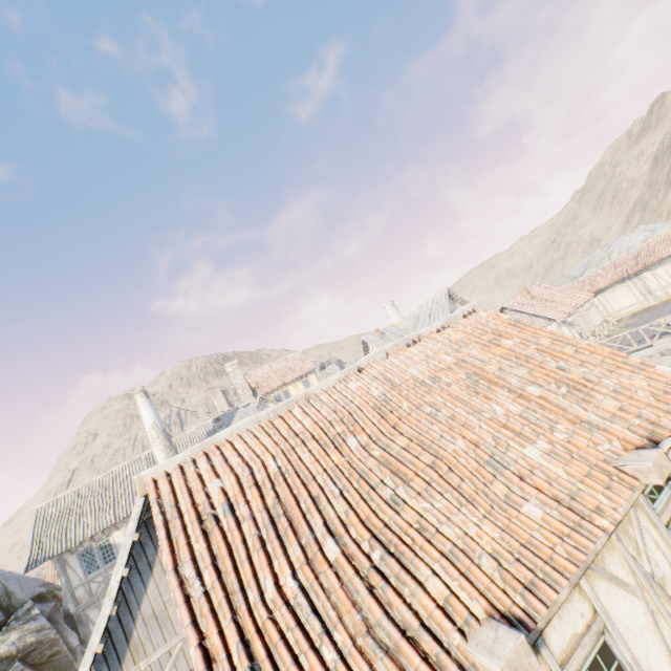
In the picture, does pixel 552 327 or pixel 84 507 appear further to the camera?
pixel 552 327

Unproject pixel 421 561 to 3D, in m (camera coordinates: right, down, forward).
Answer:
(0.92, 2.41, 3.57)

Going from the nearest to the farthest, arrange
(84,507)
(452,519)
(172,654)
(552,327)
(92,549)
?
1. (452,519)
2. (172,654)
3. (92,549)
4. (84,507)
5. (552,327)

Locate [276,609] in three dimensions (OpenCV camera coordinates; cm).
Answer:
(-60, 276, 337)

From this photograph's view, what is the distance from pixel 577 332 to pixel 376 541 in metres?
25.7

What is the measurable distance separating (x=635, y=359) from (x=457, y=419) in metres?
3.56

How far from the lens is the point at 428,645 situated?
300 cm

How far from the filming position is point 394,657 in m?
2.95

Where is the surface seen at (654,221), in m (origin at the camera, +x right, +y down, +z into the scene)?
(56.89, -20.27, 59.78)

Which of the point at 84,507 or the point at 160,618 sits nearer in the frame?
the point at 160,618

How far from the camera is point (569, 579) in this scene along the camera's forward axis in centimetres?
333

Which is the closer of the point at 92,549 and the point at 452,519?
the point at 452,519

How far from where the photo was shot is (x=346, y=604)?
130 inches

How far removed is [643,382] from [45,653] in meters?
20.8

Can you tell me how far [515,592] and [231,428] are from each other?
4.28 m

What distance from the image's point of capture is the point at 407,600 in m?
3.34

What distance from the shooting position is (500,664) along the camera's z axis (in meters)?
2.63

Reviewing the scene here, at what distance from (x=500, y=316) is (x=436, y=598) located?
6160mm

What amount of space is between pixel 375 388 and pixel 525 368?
2.72 metres

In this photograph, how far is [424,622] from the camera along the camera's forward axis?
3164mm

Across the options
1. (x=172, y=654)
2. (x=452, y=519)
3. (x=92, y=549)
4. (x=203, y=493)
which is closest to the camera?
(x=452, y=519)

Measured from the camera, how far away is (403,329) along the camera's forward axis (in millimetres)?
36031

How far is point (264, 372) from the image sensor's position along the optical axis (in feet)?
120
